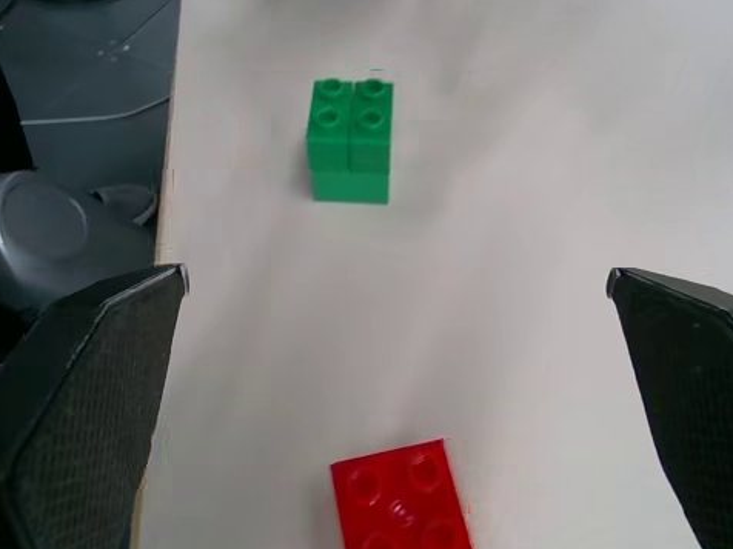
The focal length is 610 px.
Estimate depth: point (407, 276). Estimated at 22.1 cm.
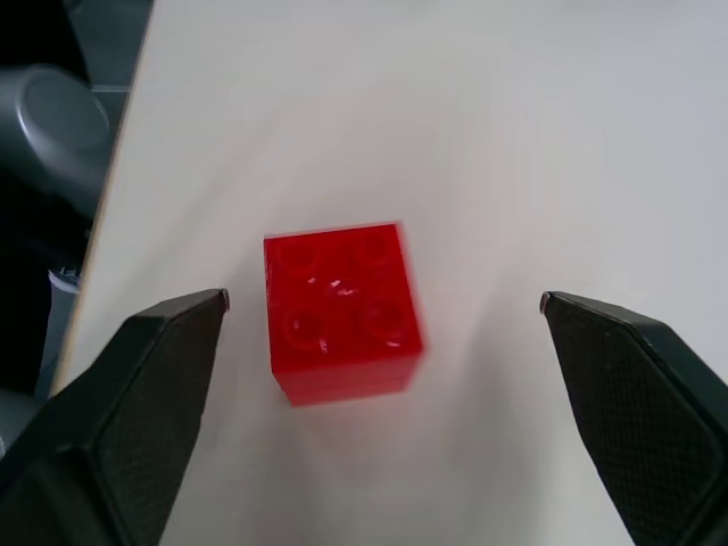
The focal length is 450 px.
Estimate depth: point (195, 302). Estimated at 8.7 cm.
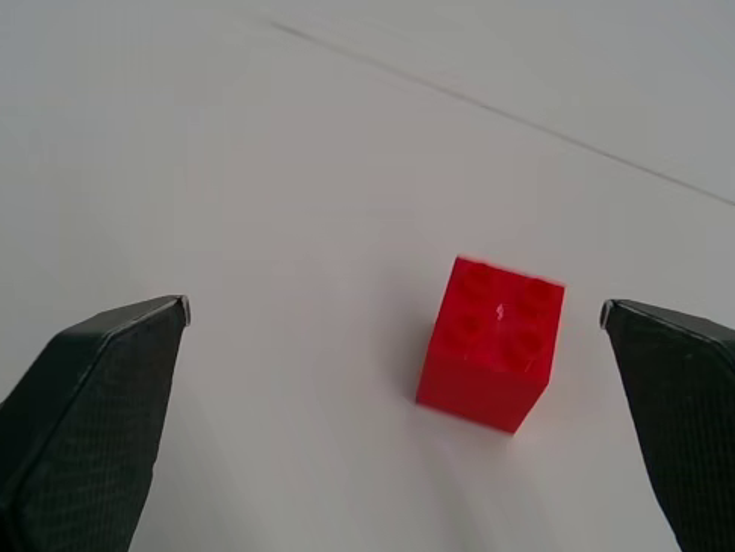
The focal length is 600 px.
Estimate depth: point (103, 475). Estimated at 6.7 cm.
